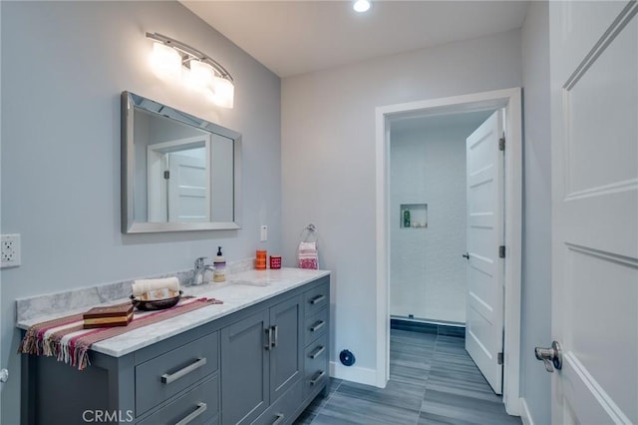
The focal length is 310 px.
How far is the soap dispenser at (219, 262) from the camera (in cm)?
199.5
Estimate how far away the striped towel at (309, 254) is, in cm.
255.5
